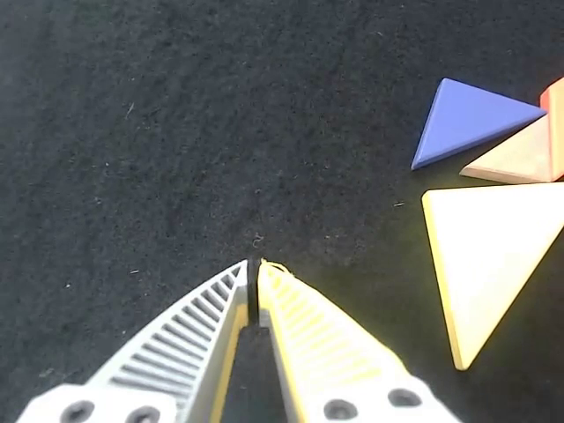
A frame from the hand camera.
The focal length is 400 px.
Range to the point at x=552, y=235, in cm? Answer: 14.9 centimeters from the camera.
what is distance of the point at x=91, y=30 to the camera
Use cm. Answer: The camera is 19.9 centimeters from the point at x=91, y=30.
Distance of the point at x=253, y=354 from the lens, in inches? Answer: About 5.7 inches from the camera.
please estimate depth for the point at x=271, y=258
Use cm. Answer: 15.9 centimeters or so.
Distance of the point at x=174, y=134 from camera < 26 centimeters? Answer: Yes.
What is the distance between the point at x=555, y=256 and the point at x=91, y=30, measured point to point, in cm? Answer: Straight line: 23.2 centimeters.
